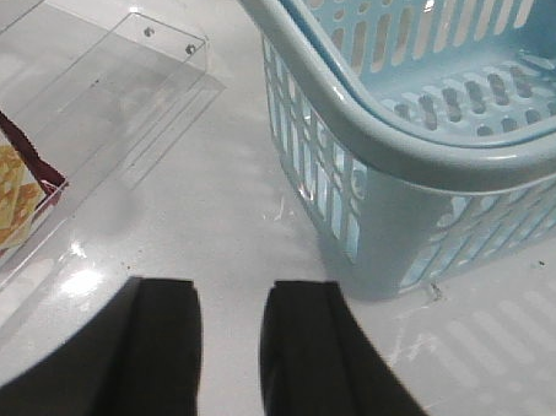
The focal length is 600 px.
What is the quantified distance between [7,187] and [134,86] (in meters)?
0.166

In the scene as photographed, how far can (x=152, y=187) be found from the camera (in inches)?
17.63

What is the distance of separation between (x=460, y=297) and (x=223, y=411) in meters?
0.169

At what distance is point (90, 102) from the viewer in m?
0.496

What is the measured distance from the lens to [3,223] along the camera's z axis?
383 millimetres

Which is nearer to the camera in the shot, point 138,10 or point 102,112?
point 102,112

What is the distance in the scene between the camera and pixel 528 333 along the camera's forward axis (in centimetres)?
39.3

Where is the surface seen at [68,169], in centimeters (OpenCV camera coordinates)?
(-16.2, -2.9, 45.5)

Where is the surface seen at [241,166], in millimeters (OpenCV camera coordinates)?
(-28, -32, 461)

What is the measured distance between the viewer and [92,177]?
0.451 meters

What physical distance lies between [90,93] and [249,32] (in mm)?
157

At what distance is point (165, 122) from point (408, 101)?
0.199 meters

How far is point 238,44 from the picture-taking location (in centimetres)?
54.1

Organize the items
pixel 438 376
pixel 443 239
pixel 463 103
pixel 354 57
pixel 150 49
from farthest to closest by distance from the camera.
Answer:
1. pixel 150 49
2. pixel 463 103
3. pixel 354 57
4. pixel 438 376
5. pixel 443 239

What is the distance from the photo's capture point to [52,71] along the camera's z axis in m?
0.516

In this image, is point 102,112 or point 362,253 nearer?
point 362,253

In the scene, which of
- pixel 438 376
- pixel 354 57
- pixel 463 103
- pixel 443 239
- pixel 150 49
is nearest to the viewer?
pixel 443 239

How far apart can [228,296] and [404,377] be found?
11.9cm

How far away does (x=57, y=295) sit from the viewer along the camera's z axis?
15.53 inches

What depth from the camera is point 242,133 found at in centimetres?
48.1

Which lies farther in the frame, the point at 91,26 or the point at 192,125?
the point at 91,26

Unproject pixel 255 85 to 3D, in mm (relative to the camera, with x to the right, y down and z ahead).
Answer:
(-19, -105, 512)

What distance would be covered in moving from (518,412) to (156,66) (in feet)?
1.244
